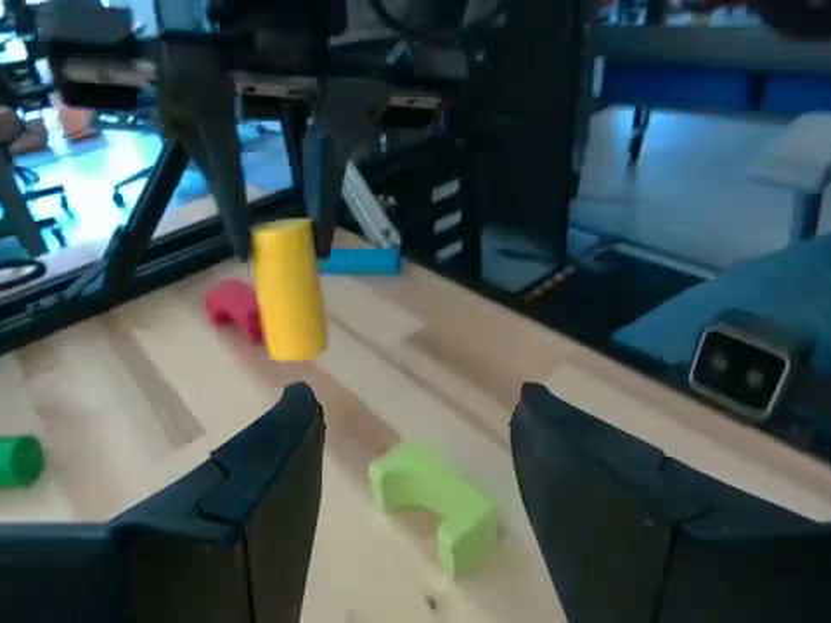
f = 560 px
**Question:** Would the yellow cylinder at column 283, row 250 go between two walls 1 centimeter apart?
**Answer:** no

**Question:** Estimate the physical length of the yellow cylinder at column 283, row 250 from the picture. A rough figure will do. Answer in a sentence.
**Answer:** Physically, the yellow cylinder at column 283, row 250 is about 6 centimeters in length.

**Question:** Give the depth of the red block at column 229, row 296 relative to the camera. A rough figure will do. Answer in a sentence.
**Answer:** The red block at column 229, row 296 has a depth from the camera of 44 centimeters.

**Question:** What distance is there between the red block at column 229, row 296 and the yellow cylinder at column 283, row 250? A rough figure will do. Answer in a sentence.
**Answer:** The yellow cylinder at column 283, row 250 lies at a distance from the red block at column 229, row 296 of about 21 centimeters.

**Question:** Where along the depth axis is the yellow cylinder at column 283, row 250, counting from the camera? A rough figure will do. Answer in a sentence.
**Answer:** The yellow cylinder at column 283, row 250 has a depth from the camera of 24 centimeters.

